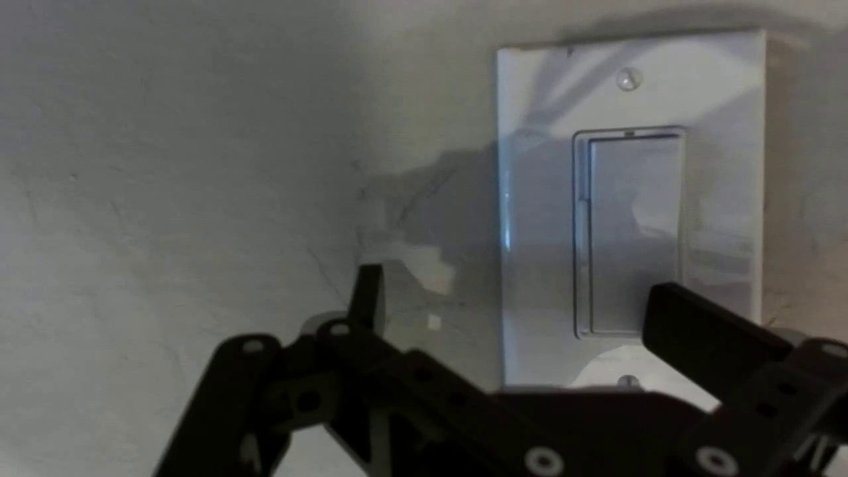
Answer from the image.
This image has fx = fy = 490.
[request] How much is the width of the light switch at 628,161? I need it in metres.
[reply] 0.03 m
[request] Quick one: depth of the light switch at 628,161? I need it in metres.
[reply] 0.15 m
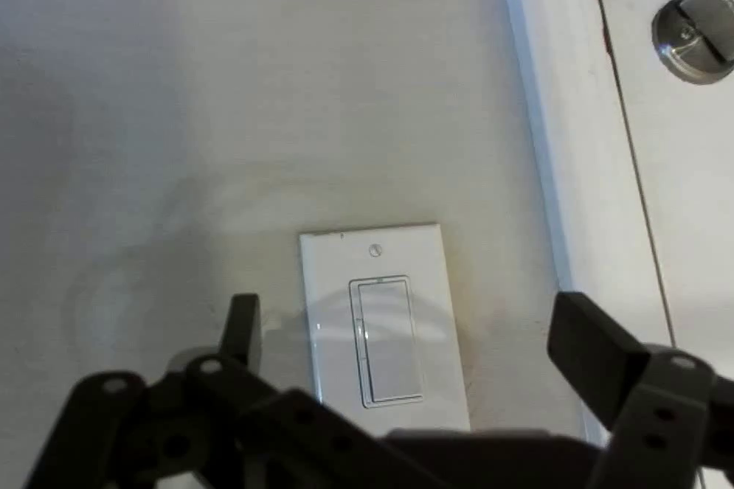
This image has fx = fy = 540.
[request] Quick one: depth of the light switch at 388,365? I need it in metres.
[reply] 0.28 m
